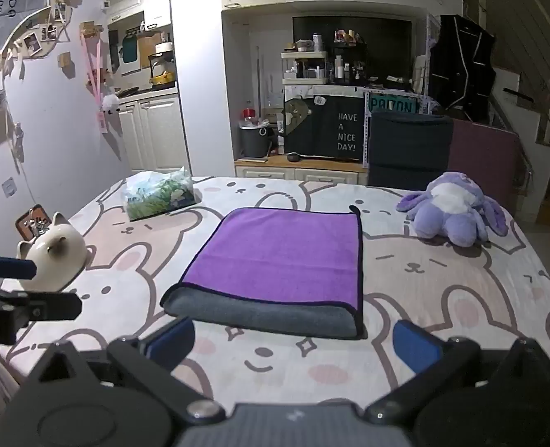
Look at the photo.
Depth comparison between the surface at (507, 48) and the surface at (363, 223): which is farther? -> surface at (507, 48)
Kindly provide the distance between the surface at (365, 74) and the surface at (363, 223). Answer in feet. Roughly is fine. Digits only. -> 6
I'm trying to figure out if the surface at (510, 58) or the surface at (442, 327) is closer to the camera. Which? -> surface at (442, 327)
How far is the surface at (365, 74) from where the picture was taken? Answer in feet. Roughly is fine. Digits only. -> 7
